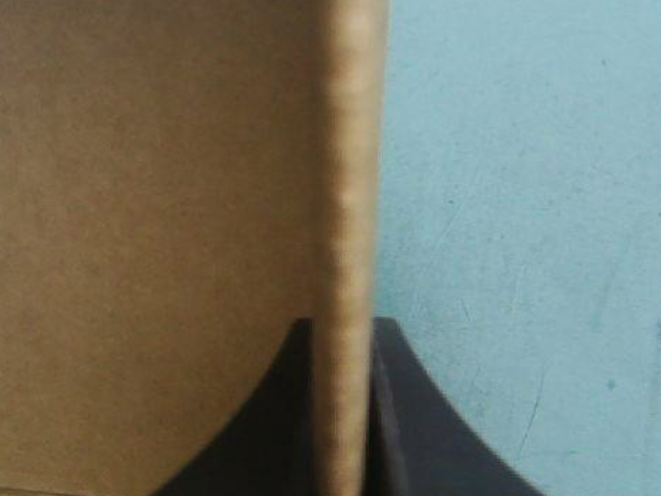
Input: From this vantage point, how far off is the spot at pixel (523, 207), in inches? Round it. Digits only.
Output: 15
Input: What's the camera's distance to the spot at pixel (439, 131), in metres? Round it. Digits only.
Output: 0.38
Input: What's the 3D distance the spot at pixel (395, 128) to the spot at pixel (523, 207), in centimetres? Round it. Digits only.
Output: 8
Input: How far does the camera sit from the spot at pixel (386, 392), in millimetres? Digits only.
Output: 97
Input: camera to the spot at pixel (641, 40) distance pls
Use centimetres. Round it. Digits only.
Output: 38
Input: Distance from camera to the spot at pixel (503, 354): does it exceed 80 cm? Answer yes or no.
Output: no
